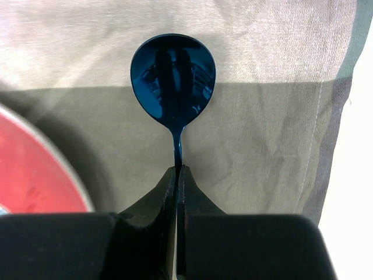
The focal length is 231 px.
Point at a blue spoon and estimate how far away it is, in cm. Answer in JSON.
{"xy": [173, 78], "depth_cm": 11.2}
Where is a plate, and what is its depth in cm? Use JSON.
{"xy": [35, 169], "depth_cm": 15.6}
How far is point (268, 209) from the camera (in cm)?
16.8
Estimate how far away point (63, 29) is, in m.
0.124
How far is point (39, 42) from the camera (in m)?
0.127
